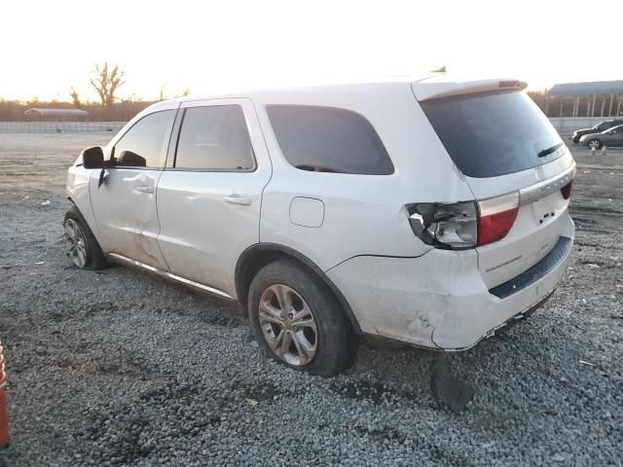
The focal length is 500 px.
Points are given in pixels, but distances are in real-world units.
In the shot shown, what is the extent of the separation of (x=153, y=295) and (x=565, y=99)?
4875 cm

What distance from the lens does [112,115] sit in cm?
6694

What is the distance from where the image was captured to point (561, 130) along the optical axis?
36656 millimetres

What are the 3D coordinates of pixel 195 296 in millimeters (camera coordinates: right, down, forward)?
(-1058, 571, 4551)

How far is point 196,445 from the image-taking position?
2541mm

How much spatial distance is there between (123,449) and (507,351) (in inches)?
96.7

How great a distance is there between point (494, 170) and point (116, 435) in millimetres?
2384

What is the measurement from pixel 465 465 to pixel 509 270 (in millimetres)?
996

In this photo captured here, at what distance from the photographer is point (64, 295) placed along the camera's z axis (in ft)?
15.1

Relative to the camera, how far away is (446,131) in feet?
8.30

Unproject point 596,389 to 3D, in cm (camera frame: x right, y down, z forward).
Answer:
(167, 92, 294)

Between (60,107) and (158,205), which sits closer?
(158,205)

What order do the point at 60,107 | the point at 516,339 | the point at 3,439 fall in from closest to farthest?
1. the point at 3,439
2. the point at 516,339
3. the point at 60,107

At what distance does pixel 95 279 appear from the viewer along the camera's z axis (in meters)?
5.00

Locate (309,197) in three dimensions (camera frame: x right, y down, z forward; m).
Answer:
(-0.01, -0.20, 2.78)

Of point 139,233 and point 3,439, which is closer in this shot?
point 3,439

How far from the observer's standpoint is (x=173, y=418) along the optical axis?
275 cm

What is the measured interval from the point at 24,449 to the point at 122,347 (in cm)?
111

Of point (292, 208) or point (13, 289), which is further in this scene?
point (13, 289)

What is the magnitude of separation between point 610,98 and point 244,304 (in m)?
47.9

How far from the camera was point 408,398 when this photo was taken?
2.92 meters

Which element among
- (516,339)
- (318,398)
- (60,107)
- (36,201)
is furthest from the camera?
(60,107)

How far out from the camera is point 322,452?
2482 millimetres
